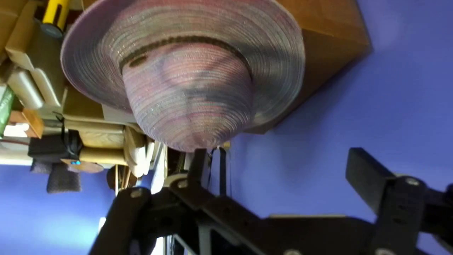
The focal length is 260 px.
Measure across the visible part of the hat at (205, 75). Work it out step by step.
Actual size ~ 34.1 cm
Edge pixels: (66, 75), (303, 75)
Size in pixels = 303 - 66 = 237 px
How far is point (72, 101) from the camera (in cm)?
239.2
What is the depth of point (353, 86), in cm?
48.4
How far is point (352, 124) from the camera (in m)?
0.473
